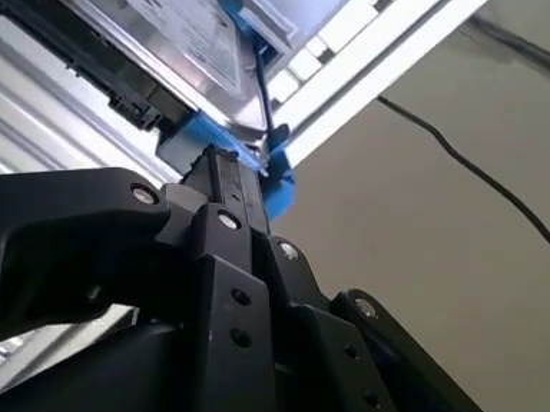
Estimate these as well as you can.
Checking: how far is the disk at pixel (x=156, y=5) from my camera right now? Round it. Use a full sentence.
In camera coordinates, the disk at pixel (x=156, y=5) has a depth of 19 cm.

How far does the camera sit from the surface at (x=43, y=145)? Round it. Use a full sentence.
The estimated depth of the surface at (x=43, y=145) from the camera is 33 cm.

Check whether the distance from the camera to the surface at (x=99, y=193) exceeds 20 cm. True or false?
false

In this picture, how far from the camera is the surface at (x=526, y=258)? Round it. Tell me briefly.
The surface at (x=526, y=258) sits 150 cm from the camera.

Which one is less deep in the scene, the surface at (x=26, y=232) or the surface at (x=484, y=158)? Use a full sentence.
Of the surface at (x=26, y=232) and the surface at (x=484, y=158), the camera is closer to the surface at (x=26, y=232).

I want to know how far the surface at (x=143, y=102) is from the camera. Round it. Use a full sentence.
The surface at (x=143, y=102) appears at a camera distance of 16 cm.

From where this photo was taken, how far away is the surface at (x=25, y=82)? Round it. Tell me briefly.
The depth of the surface at (x=25, y=82) is 31 cm.

